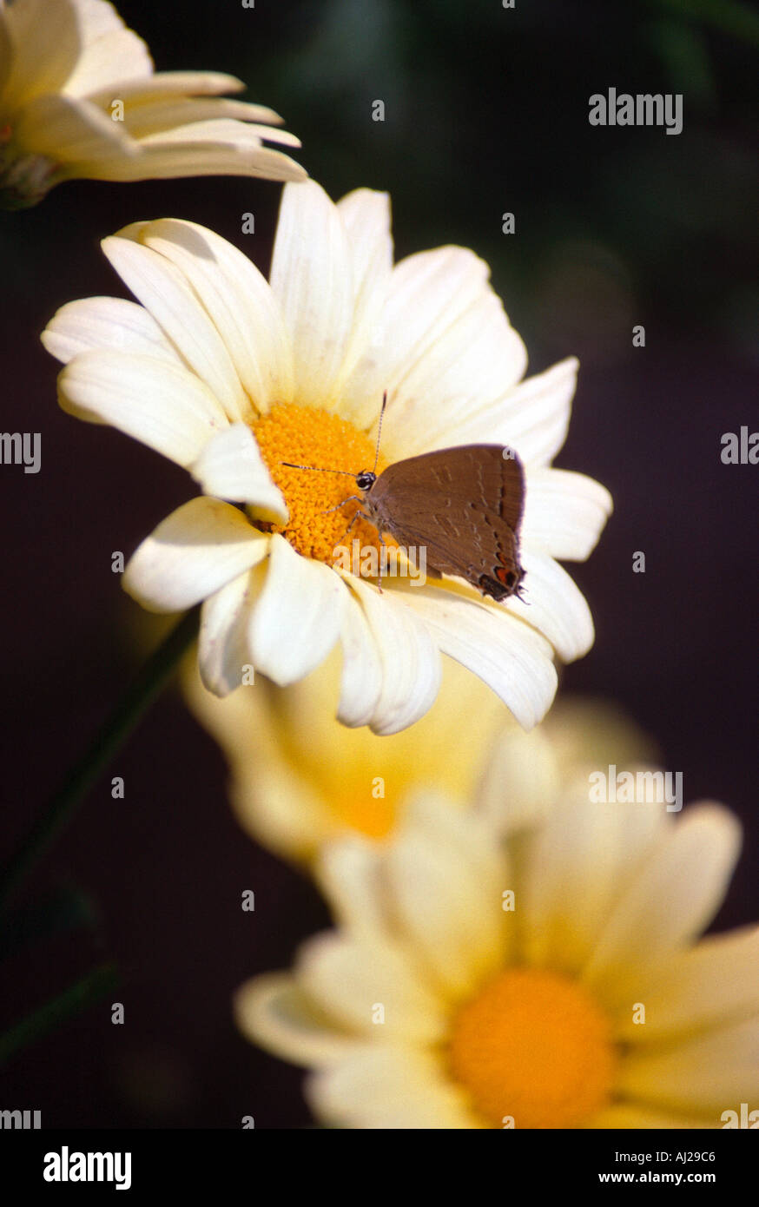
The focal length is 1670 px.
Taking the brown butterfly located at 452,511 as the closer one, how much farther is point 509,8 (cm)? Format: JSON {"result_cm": 4.6}
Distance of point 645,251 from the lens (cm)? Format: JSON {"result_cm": 21.7}
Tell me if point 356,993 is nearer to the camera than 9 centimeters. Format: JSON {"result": false}
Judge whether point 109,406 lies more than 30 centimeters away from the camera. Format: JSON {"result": false}
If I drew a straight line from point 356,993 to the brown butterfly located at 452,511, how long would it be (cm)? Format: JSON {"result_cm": 4.7}
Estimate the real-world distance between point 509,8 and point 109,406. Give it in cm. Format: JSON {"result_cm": 9.2}
